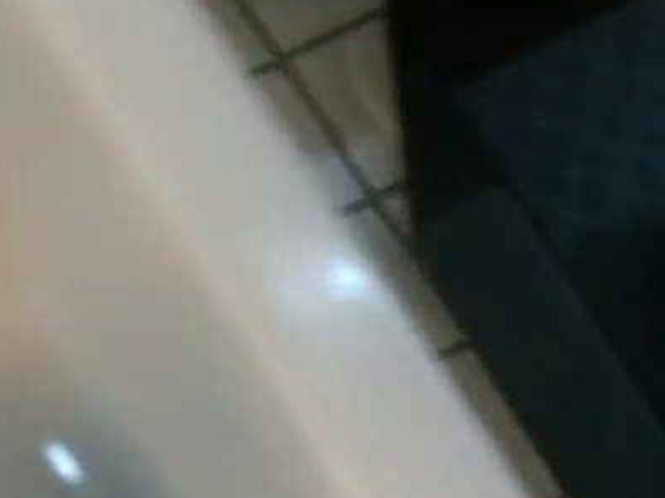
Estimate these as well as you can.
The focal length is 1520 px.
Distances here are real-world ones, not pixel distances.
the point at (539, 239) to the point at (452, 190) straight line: 0.9 inches
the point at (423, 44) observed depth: 13.8 inches
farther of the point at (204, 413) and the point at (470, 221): the point at (470, 221)
